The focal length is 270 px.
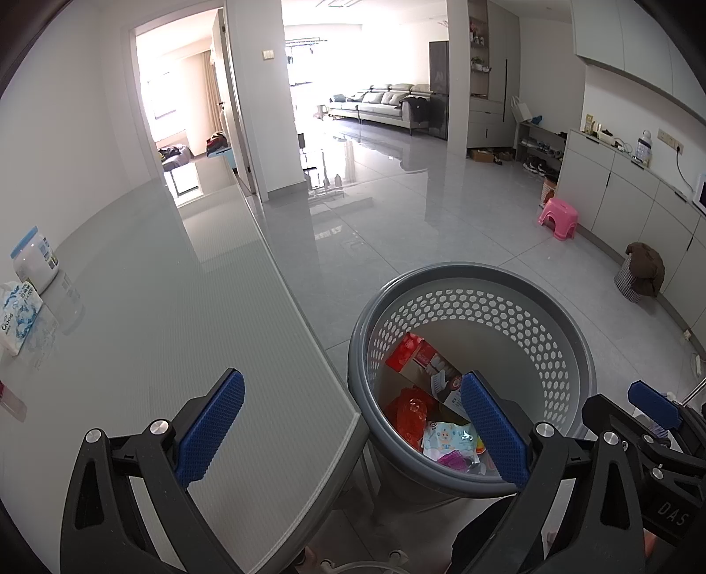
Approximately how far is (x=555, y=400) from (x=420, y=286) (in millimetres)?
221

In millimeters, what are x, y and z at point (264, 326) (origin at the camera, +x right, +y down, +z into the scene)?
(-82, 29, 241)

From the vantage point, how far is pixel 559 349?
0.818 ft

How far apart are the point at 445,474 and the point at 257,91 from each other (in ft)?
7.821

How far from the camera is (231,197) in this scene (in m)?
0.488

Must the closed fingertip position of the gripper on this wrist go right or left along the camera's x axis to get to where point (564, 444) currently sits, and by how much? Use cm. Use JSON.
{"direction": "right", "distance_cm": 6.4}

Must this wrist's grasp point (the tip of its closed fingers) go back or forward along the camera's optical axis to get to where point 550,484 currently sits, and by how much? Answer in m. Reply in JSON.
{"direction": "back", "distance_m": 0.088}

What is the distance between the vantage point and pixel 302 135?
2.680 m

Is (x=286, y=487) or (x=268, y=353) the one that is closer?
(x=286, y=487)

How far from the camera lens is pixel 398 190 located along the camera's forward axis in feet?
7.180

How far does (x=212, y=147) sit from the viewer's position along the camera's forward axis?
10.062 ft

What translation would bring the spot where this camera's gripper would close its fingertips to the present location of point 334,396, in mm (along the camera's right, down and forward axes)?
(-13, 39, 58)

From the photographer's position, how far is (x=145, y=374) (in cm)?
20.2

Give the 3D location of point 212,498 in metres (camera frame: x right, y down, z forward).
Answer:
(-0.097, 0.140, 0.129)

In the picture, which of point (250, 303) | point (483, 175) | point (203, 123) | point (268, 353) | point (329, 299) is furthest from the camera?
point (203, 123)

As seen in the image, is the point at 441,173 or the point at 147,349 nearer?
the point at 147,349

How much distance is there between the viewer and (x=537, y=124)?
2543 millimetres

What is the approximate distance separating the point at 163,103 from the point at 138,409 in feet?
20.716

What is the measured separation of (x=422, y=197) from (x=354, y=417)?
216.6 centimetres

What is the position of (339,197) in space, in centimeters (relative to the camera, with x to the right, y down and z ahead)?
(-11.8, -82.0, 214.6)

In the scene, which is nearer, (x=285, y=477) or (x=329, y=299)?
(x=285, y=477)

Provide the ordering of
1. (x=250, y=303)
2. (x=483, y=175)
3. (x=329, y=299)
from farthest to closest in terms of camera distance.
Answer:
(x=483, y=175), (x=329, y=299), (x=250, y=303)

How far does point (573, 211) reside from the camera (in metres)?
1.487

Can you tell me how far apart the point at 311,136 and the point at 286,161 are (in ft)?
8.443

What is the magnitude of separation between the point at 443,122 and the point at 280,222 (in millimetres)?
3165

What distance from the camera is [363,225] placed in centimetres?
179.1

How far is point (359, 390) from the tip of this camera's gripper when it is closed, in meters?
0.087
